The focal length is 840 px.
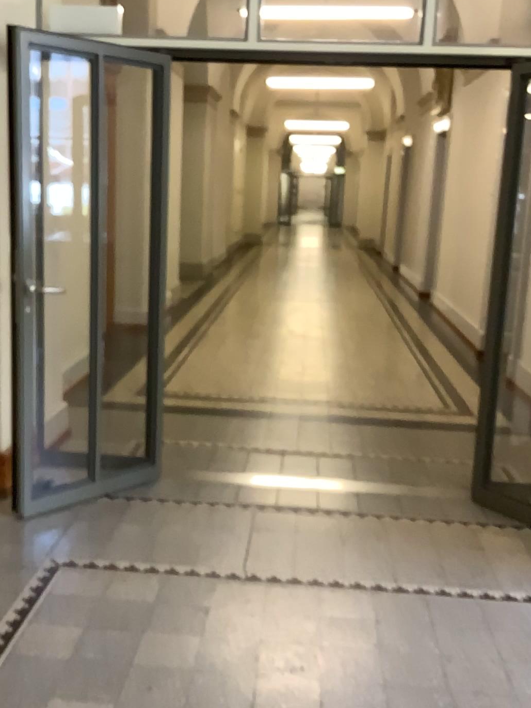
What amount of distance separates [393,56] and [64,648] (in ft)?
9.70

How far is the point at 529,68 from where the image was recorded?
3.88m

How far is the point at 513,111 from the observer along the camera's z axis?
384 cm

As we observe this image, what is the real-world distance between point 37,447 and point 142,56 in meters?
1.91

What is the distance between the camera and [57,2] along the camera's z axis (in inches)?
171

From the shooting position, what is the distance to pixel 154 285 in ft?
14.0

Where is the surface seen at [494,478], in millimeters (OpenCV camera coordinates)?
(1183, 643, 4396)

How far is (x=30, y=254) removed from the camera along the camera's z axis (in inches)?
136

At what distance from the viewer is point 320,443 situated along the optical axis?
4.99 m

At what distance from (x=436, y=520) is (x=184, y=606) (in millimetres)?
1431

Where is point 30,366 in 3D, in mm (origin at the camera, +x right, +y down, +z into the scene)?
(-1016, 54, 3586)

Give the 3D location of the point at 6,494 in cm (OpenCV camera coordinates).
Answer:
(-120, 65, 386)

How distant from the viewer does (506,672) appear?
277 centimetres

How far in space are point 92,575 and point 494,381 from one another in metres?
2.14

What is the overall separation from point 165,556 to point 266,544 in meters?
0.44

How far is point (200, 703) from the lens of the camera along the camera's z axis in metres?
2.50

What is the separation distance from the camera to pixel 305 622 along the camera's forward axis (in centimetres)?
299
